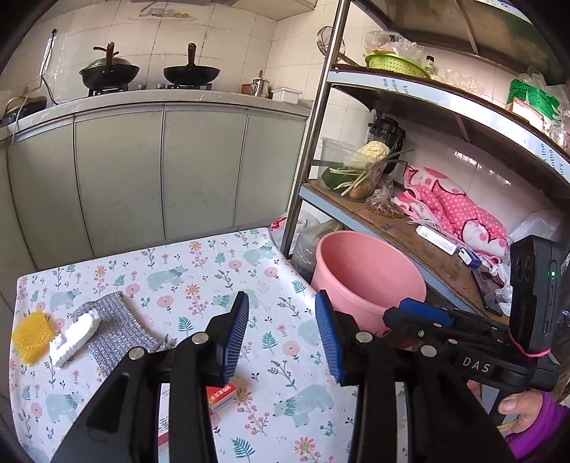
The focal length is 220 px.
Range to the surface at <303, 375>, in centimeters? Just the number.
21.8
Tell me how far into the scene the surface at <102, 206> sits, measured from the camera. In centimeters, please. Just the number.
69.0
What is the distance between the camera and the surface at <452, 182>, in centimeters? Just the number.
58.1
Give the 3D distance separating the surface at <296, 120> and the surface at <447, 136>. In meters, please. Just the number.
0.783
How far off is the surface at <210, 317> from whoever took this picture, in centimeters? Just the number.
26.0
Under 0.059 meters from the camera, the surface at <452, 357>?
nope
